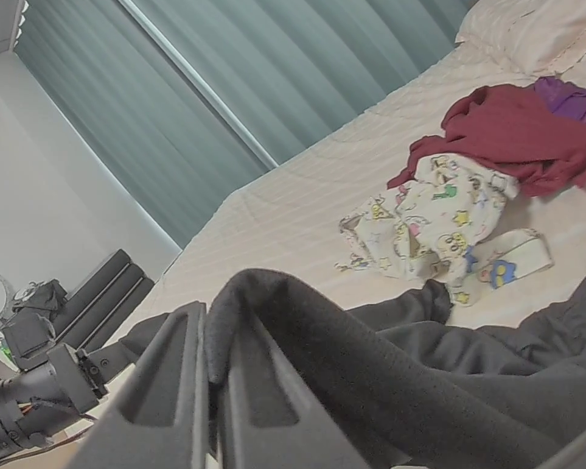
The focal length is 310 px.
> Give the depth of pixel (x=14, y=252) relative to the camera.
83.9 in
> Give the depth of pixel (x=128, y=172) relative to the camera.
103.4 in
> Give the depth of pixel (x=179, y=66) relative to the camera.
68.8 in
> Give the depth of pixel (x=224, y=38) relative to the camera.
61.3 in
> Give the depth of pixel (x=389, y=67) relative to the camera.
58.5 in
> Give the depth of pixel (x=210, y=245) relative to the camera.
56.8 in
